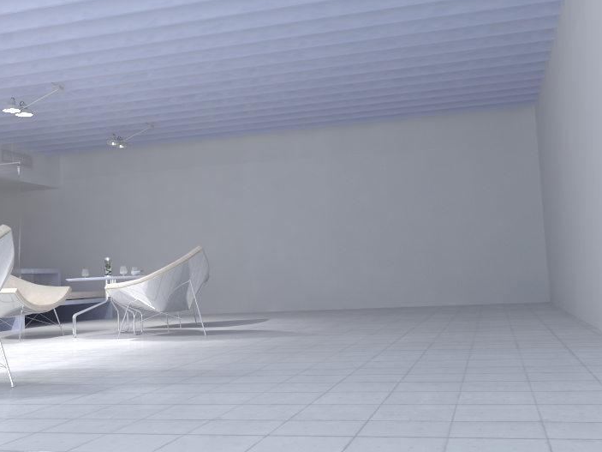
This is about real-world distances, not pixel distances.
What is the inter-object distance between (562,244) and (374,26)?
2.97 metres

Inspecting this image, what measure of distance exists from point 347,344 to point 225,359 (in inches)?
38.6

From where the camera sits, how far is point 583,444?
1.90m

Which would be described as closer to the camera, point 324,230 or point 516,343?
point 516,343

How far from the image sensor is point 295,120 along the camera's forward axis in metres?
9.93

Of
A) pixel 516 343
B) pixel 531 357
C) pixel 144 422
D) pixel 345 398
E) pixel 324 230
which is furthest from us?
pixel 324 230

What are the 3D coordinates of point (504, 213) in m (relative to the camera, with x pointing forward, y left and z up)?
(10.01, -2.65, 0.17)

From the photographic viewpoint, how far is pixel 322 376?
3416mm

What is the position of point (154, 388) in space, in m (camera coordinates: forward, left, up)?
(3.22, 0.62, -0.69)

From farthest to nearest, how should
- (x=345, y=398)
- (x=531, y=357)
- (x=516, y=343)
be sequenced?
(x=516, y=343), (x=531, y=357), (x=345, y=398)

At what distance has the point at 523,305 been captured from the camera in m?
9.09

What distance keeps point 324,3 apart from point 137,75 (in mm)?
2366

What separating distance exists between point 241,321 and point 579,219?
3.91 m

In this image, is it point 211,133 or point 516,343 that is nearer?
point 516,343

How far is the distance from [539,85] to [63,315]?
23.6 ft

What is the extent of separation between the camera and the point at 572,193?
6289 millimetres

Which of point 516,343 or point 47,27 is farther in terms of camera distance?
point 47,27

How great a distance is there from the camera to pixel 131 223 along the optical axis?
37.1ft

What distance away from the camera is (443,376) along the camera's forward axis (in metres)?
3.23

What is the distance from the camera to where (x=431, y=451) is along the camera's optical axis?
1891 mm

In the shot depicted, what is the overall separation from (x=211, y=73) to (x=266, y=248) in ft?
12.0

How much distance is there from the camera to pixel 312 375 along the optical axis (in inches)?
136

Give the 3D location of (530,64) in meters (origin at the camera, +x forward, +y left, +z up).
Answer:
(7.90, -2.36, 1.66)
